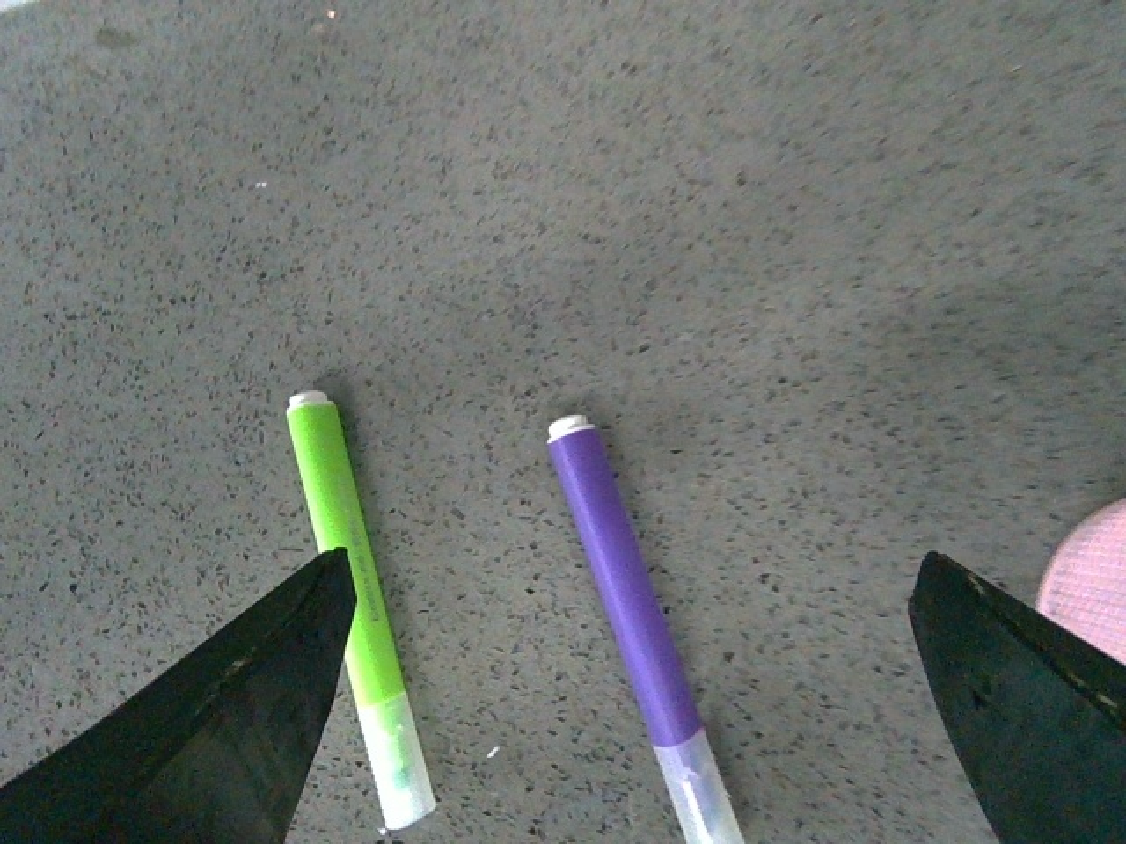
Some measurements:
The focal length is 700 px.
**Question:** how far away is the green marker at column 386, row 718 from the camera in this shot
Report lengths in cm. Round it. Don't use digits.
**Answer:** twenty-one centimetres

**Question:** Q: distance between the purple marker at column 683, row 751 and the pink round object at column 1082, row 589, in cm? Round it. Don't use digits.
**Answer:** twelve centimetres

